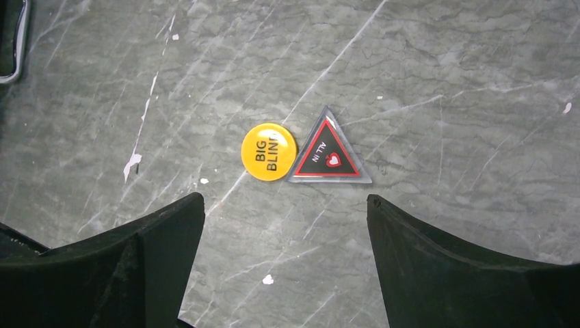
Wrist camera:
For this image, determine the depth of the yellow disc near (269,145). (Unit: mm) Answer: approx. 255 mm
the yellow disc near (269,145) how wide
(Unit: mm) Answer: approx. 48 mm
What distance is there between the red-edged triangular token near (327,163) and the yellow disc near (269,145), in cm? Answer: approx. 5.3 cm
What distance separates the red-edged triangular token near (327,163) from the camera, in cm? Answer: approx. 24.0 cm
